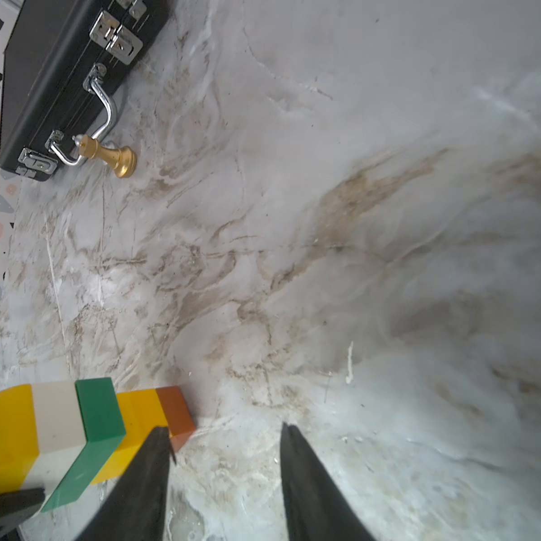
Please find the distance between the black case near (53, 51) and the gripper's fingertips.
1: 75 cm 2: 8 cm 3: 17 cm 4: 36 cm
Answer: 4
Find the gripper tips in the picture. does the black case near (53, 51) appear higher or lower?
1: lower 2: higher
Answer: 2
